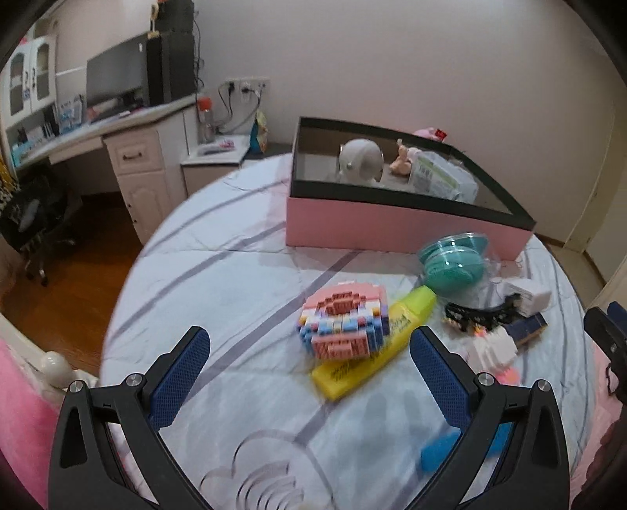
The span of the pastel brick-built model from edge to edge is two inches.
